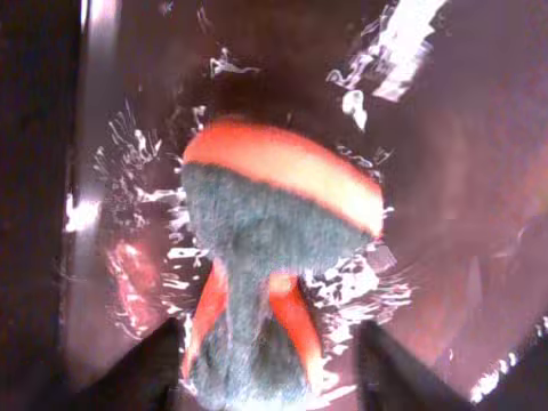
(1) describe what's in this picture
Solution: An orange and grey sponge-like item sits on a dark, shiny surface with bright glare around it, and blurry dark shapes show at the bottom edge.
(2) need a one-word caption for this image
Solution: Sponge
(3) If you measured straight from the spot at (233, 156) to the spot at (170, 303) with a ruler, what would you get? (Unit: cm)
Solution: Straight line: 8.0 cm.
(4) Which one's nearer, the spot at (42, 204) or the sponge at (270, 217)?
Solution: Closer: the sponge at (270, 217)
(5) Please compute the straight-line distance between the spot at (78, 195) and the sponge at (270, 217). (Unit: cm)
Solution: Estimated: 7.4 cm.
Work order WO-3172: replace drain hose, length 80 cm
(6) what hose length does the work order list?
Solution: The work order lists a hose length of 80 cm.
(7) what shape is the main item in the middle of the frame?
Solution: It has a narrow waist and flares out at both ends, like an hourglass.
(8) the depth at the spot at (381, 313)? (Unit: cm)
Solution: Depth: 13.4 cm.
